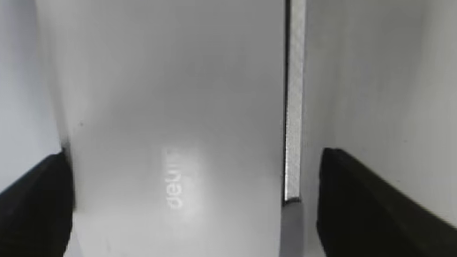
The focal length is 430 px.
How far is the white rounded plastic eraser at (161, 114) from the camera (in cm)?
11.2
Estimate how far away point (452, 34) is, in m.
0.149
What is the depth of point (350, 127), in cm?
16.2
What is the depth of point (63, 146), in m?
0.116
